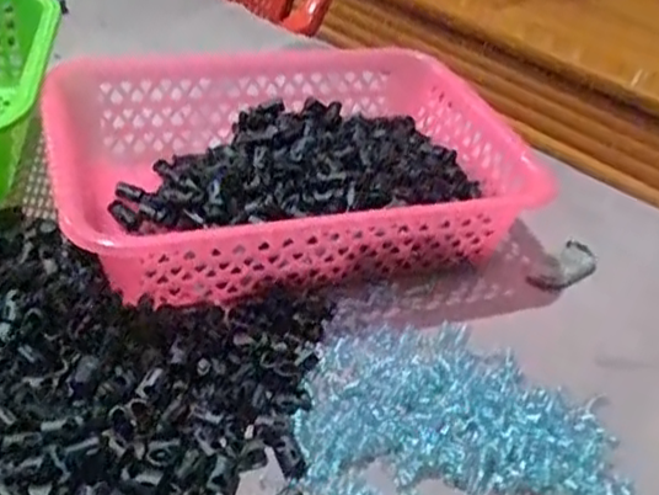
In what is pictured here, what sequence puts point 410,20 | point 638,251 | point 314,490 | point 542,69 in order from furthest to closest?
point 410,20
point 542,69
point 638,251
point 314,490

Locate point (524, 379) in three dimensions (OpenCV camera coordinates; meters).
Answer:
(0.115, 0.078, 0.468)

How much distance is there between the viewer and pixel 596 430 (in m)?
0.440

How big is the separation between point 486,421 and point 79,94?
35.9 centimetres

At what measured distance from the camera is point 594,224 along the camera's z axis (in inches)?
23.52

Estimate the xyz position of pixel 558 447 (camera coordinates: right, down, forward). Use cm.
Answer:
(12.1, 10.6, 42.0)

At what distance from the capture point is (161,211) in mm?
531

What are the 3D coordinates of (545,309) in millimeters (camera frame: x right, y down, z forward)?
(144, 42, 529)

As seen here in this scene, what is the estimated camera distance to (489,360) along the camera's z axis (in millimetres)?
480

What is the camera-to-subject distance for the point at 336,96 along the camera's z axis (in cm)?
62.5

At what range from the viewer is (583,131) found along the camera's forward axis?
1439 millimetres

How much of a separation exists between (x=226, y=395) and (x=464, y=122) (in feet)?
0.961

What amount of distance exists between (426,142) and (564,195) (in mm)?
124

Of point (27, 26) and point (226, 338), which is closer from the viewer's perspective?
point (226, 338)

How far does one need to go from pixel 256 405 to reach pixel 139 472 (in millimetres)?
74

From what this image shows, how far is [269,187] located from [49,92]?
0.515 feet

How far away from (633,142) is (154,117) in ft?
3.388

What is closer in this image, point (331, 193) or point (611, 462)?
point (611, 462)

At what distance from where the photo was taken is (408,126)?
1.968ft

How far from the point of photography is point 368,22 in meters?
1.649

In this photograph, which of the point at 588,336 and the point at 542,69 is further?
the point at 542,69

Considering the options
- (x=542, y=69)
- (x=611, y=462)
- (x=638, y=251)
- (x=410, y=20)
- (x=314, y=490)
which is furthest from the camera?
(x=410, y=20)

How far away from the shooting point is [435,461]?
409 mm
